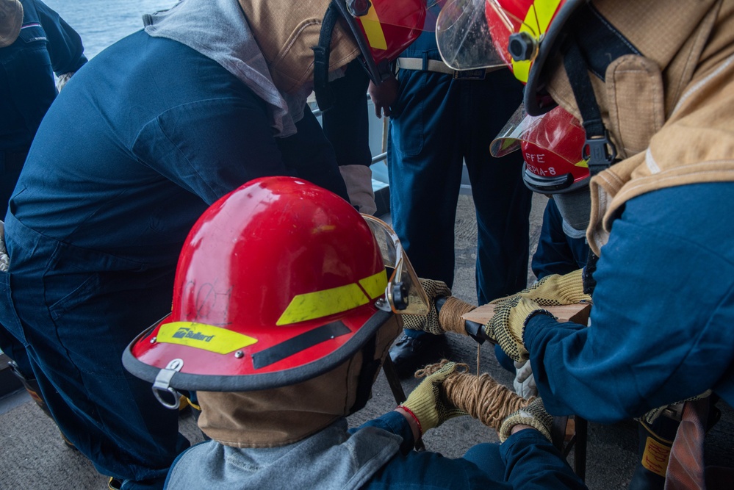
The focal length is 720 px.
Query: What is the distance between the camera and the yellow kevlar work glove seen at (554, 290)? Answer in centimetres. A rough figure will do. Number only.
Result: 132
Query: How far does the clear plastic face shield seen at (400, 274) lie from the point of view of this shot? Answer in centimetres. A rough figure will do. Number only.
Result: 96
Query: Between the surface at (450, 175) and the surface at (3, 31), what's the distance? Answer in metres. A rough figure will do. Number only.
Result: 1.16
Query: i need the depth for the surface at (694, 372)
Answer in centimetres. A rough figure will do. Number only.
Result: 79
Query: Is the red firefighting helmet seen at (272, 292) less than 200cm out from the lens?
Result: yes
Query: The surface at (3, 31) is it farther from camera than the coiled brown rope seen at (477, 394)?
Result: yes
